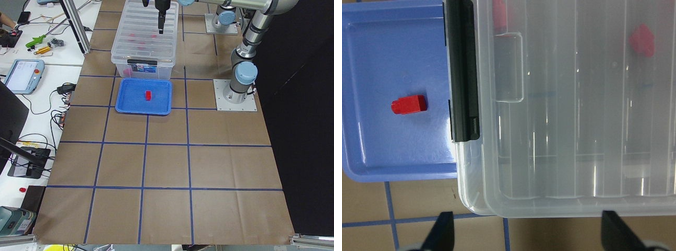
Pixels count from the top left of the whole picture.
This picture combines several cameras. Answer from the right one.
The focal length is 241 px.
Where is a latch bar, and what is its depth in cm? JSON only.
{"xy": [463, 73], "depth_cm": 30.6}
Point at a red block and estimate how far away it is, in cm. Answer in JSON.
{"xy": [409, 104], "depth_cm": 45.2}
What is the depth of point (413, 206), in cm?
50.6
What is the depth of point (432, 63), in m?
0.468
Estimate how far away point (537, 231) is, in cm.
51.1
